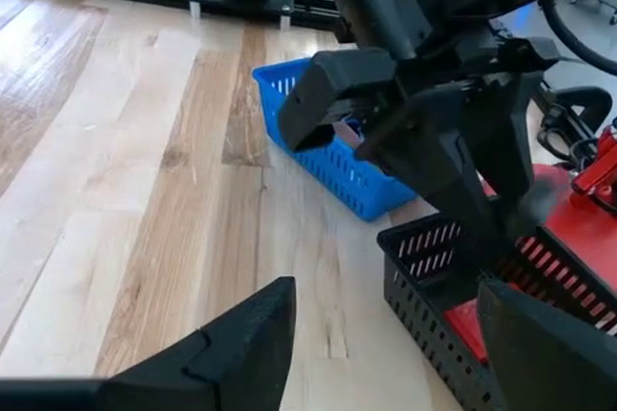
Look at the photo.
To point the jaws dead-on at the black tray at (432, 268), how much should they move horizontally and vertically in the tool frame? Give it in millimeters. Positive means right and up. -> [46, -73]
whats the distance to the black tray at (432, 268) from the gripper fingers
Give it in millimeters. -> 183
